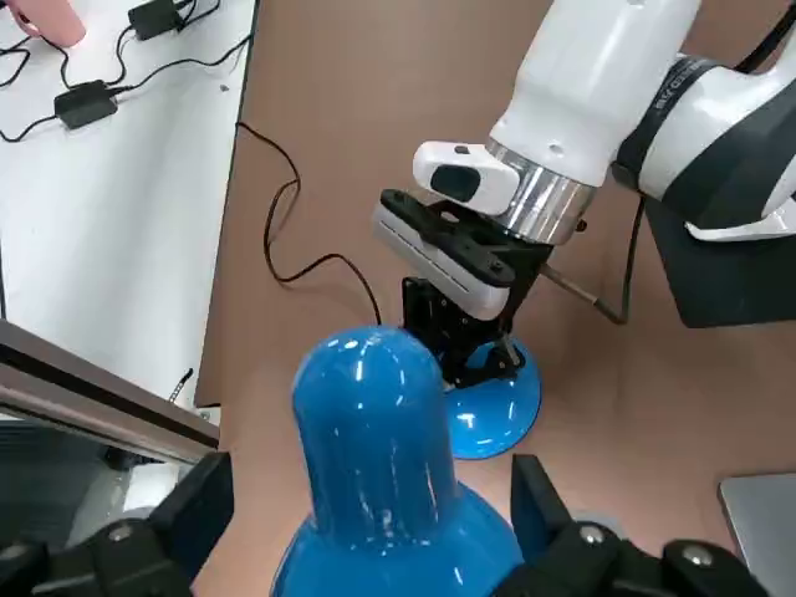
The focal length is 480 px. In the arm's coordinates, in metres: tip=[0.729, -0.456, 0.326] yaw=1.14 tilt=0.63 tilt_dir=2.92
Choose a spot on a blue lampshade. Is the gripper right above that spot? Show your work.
Blue lampshade: pixel (374, 447)
Spot straight below the gripper: (374, 461)
Error right in the image ≈ 0.002 m
Error up in the image ≈ 0.002 m
Image right, in the arm's axes = (cos(yaw), sin(yaw)) = (cos(1.14), sin(1.14)) = (0.418, 0.909)
Image up, in the arm's axes = (-sin(yaw), cos(yaw)) = (-0.909, 0.418)
Move = error right × image right + error up × image up = 0.002 × (0.418, 0.909) + 0.002 × (-0.909, 0.418) = (-0.001, 0.003) m
Target = tip + move = (0.729, -0.456) + (-0.001, 0.003) = (0.728, -0.453) m
Length of the move = √((-0.001)² + 0.003²) = 0.003 m
Lined up (within 0.02 m)? 0.003 < 0.02, so yes
